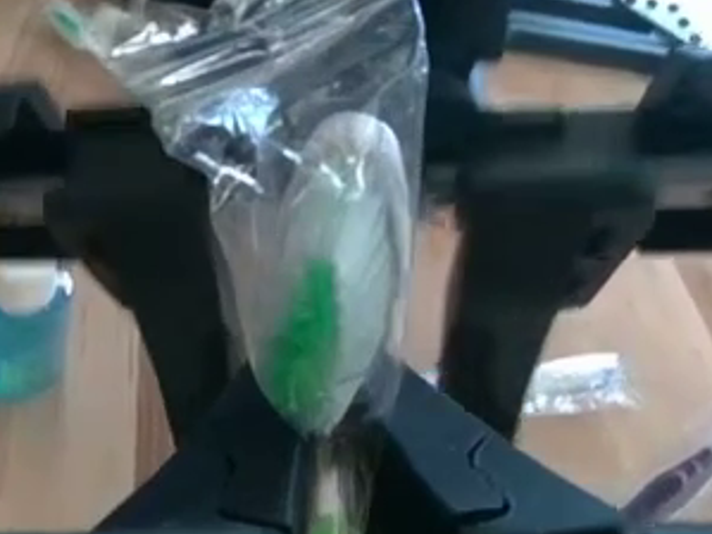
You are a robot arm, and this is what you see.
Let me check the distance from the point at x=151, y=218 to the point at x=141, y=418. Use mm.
207mm
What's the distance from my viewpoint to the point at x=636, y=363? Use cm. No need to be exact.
41cm
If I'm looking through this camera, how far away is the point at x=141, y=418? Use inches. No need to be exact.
12in
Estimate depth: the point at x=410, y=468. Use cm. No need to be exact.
7cm
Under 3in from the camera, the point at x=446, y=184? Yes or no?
no
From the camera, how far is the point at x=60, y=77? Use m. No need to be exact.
0.40m
